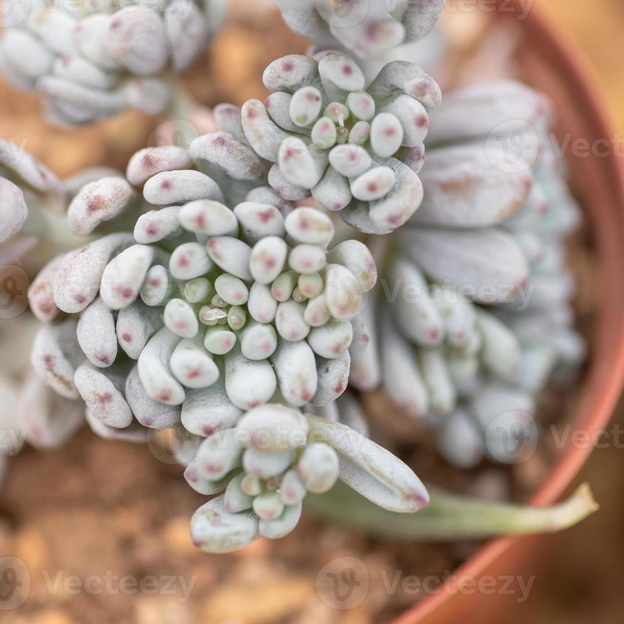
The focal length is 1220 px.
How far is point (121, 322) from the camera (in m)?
0.121
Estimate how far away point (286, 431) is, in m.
0.114
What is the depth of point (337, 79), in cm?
12.1
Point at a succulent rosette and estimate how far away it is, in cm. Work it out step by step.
Pixel: (483, 277)
Edge pixels: (463, 465), (502, 81)
Apparent size = √((502 - 463)² + (465 - 81)²) = 386 px
Actual size ≈ 4.6 cm
Distance = focal length · actual size / apparent size = 1220 · 4.6 / 386 = 14.5 cm
